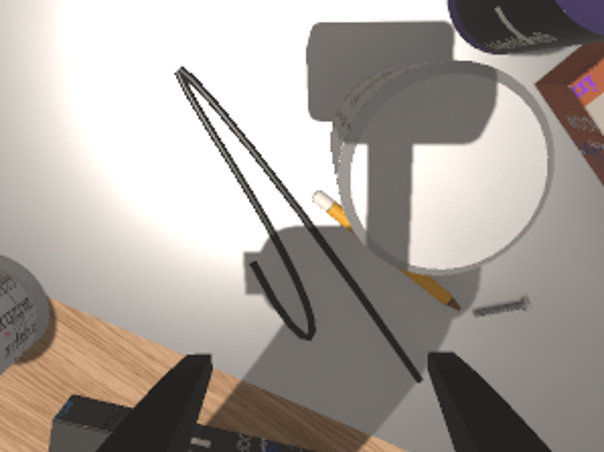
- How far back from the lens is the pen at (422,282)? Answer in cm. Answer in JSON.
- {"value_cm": 28.7}
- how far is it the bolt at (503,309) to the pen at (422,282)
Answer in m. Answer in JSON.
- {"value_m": 0.054}
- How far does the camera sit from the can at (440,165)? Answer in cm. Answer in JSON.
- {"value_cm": 16.6}
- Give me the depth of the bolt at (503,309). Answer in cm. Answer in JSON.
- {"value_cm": 29.3}
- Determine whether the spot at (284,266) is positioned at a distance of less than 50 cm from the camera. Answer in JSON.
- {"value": true}
